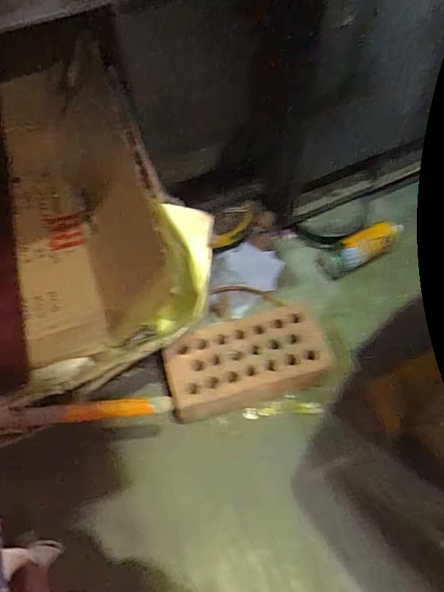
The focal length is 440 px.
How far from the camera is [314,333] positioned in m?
0.651

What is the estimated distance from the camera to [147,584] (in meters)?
0.571

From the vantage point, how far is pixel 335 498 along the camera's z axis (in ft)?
2.028

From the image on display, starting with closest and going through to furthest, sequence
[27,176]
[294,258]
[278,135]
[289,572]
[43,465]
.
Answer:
[289,572] → [43,465] → [27,176] → [278,135] → [294,258]

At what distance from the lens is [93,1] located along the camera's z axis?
53.1 cm

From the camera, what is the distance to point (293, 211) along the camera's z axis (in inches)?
38.20

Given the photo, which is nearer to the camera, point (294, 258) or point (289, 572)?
point (289, 572)

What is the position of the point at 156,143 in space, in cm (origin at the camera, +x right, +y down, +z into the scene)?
(-13.0, -30.2, 87.0)

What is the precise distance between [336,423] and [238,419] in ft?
0.495

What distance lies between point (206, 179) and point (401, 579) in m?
0.771

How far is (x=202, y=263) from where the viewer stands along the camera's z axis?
551mm

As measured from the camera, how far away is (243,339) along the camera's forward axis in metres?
0.653

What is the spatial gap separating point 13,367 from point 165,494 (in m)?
0.311

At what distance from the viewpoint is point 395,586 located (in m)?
0.571

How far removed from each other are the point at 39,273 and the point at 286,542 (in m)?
0.557

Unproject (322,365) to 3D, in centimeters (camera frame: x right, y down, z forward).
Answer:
(14.5, 10.1, 63.3)

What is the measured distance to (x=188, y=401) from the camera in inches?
24.00

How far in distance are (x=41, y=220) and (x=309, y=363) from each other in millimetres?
511

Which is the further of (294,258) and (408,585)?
(294,258)

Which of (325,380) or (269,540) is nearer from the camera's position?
(269,540)

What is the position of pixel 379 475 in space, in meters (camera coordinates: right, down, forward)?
(0.237, 0.270, 0.659)

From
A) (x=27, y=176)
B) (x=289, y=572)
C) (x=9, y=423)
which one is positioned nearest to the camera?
(x=9, y=423)

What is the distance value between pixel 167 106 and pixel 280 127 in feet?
0.730
